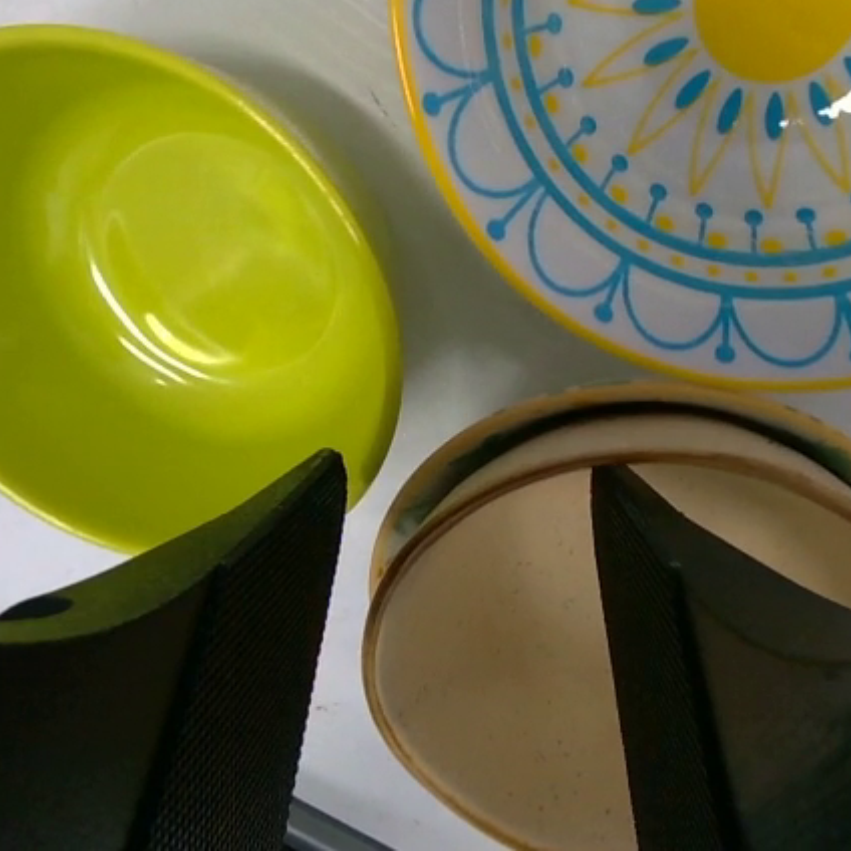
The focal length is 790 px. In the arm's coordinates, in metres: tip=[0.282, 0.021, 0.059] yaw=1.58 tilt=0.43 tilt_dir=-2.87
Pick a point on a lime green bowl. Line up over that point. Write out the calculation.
Lime green bowl: at (123, 290)
Spot straight below the gripper: (465, 467)
Error right in the picture ≈ -0.094 m
Error up in the picture ≈ 0.013 m
Picture right, in the arm's axes = (cos(yaw), sin(yaw)) = (cos(1.58), sin(1.58)) = (-0.009, 1.000)
Picture up, in the arm's axes = (-sin(yaw), cos(yaw)) = (-1.000, -0.009)
Move = error right × picture right + error up × picture up = -0.094 × (-0.009, 1.000) + 0.013 × (-1.000, -0.009) = (-0.012, -0.094) m
Goal = tip + move = (0.282, 0.021) + (-0.012, -0.094) = (0.270, -0.073) m
Length of the move = √((-0.012)² + (-0.094)²) = 0.095 m
Lined up to begin with (within 0.02 m)? 0.095 ≥ 0.02, so no
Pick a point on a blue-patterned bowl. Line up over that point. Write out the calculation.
Blue-patterned bowl: at (783, 139)
Spot straight below the gripper: (465, 467)
Error right in the picture ≈ 0.058 m
Error up in the picture ≈ 0.055 m
Picture right, in the arm's axes = (cos(yaw), sin(yaw)) = (cos(1.58), sin(1.58)) = (-0.009, 1.000)
Picture up, in the arm's axes = (-sin(yaw), cos(yaw)) = (-1.000, -0.009)
Move = error right × picture right + error up × picture up = 0.058 × (-0.009, 1.000) + 0.055 × (-1.000, -0.009) = (-0.056, 0.058) m
Goal = tip + move = (0.282, 0.021) + (-0.056, 0.058) = (0.226, 0.079) m
Length of the move = √((-0.056)² + 0.058²) = 0.081 m
Lined up to begin with (within 0.02 m)? 0.081 ≥ 0.02, so no
